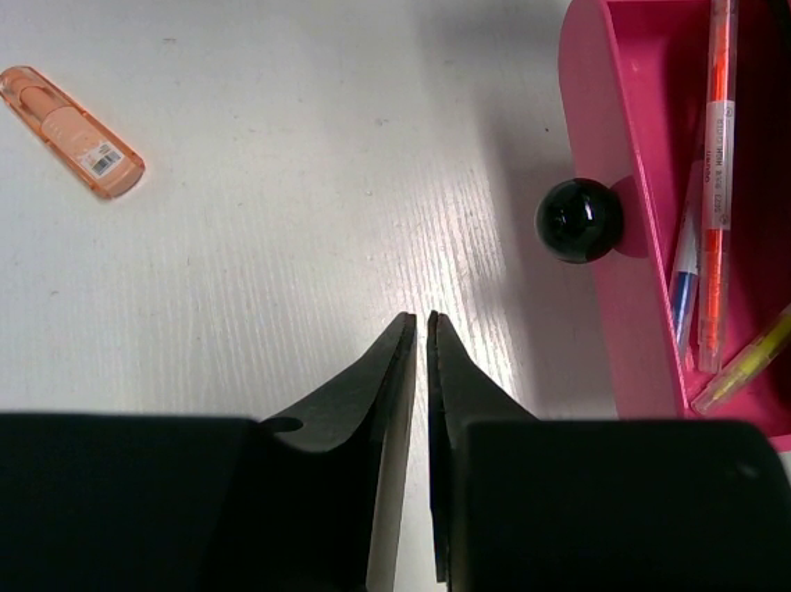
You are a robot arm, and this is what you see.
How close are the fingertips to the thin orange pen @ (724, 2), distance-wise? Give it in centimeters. approx 16.8 centimeters
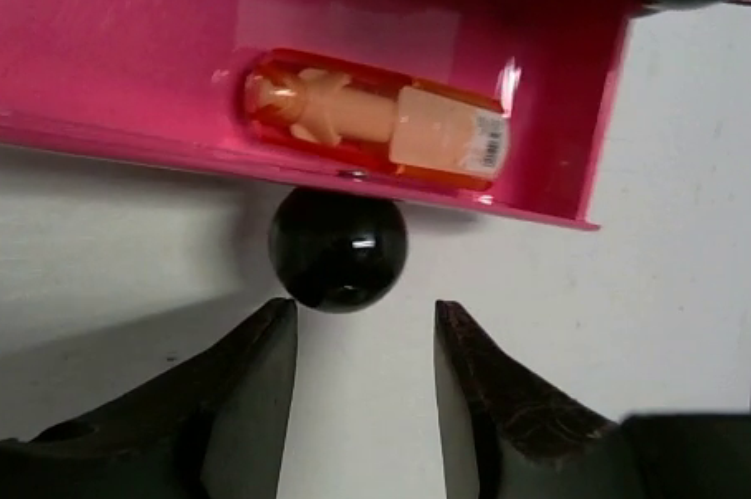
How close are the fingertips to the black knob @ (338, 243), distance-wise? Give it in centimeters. approx 2.3 centimeters
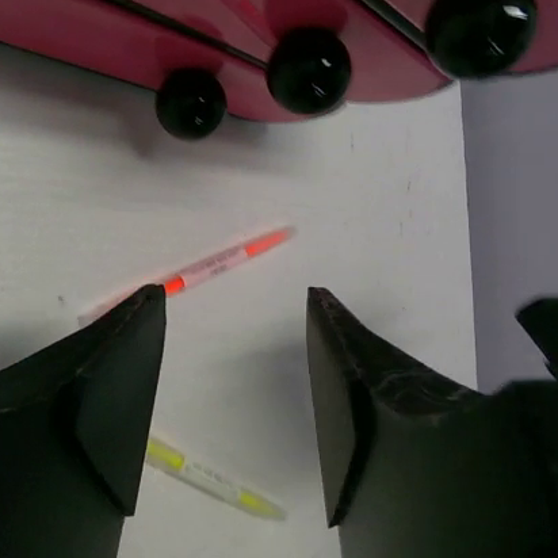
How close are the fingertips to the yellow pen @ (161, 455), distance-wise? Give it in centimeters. approx 13.6 centimeters
